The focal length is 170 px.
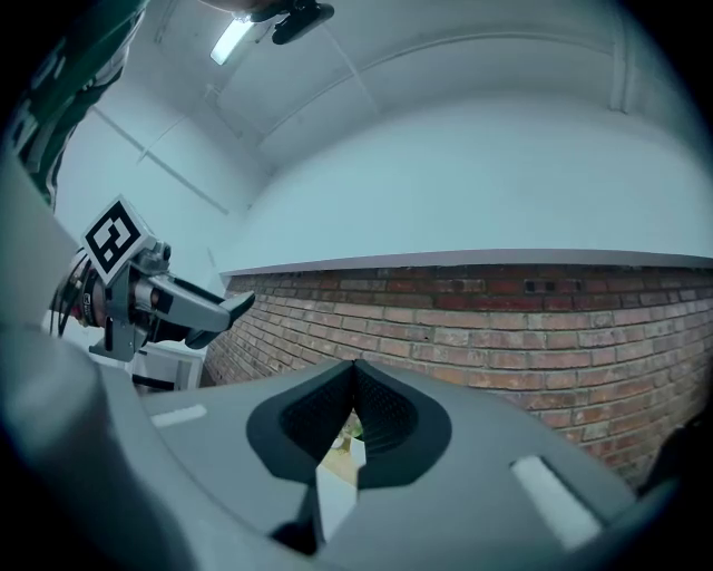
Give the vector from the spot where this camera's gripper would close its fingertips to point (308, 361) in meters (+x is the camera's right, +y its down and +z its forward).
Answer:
(-0.209, 0.309, 0.595)

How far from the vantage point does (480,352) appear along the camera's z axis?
1.368ft

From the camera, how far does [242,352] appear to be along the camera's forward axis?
3.226 feet

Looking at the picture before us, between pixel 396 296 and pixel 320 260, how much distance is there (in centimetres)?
35.1

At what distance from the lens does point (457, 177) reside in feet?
1.76

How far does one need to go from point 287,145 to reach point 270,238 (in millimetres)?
1592

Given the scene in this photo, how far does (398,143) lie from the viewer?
0.83m

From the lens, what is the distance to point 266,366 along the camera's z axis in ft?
2.68

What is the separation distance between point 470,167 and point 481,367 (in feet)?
2.38

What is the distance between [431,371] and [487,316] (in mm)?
248

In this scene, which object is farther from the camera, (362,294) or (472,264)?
(362,294)

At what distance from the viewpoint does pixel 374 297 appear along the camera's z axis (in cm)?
67.4

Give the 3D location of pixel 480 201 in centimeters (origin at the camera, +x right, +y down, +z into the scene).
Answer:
(41.6, -26.8, 45.7)

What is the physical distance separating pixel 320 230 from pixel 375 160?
54.5cm

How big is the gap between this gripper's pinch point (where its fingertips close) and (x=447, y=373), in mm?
496

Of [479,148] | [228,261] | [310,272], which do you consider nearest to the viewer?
[479,148]

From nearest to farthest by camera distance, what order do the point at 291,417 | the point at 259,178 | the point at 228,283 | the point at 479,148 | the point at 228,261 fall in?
the point at 291,417 < the point at 479,148 < the point at 228,261 < the point at 228,283 < the point at 259,178

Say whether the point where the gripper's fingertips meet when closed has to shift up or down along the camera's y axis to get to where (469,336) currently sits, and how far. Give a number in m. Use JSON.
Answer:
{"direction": "down", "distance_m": 0.117}

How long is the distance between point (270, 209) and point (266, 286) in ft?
2.48

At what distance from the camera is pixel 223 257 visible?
1628 mm

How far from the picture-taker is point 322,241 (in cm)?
76.6

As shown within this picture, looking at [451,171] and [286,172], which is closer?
[451,171]

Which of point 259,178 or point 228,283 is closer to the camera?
point 228,283

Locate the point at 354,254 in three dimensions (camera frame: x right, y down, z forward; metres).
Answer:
(-0.005, -0.100, 0.628)

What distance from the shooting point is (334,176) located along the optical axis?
100.3cm

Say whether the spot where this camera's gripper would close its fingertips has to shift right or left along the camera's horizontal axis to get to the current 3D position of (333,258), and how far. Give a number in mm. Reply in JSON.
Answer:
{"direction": "left", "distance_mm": 84}

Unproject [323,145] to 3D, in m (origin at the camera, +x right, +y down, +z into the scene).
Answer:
(-0.348, -1.459, 1.507)
